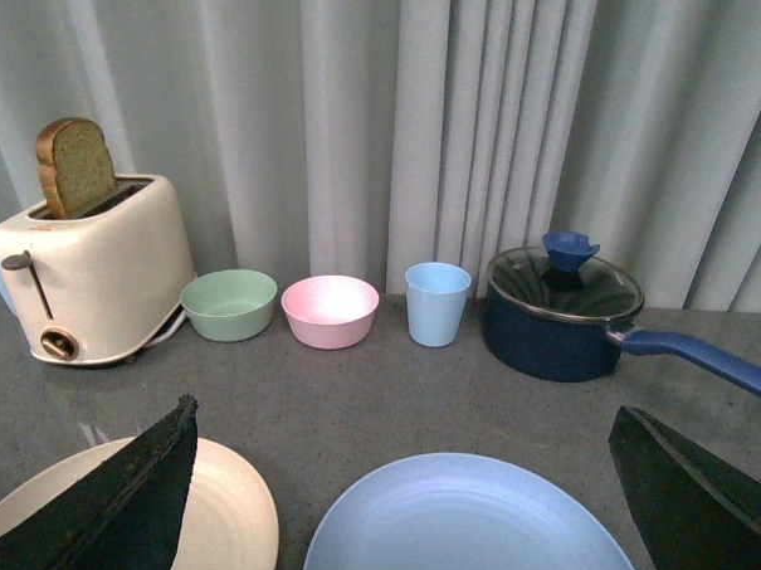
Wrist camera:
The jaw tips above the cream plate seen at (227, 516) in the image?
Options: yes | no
yes

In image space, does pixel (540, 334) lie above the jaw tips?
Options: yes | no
yes

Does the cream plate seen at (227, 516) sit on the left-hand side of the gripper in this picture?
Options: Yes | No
Yes

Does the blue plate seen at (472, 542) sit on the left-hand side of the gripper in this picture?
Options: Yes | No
No

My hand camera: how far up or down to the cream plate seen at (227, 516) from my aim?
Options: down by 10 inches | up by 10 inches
down by 10 inches

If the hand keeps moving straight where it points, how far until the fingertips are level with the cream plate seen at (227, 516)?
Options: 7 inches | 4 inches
7 inches

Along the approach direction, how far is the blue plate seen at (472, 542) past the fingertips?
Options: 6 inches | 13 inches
6 inches

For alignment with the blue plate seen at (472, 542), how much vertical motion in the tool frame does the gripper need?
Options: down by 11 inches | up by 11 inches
down by 11 inches

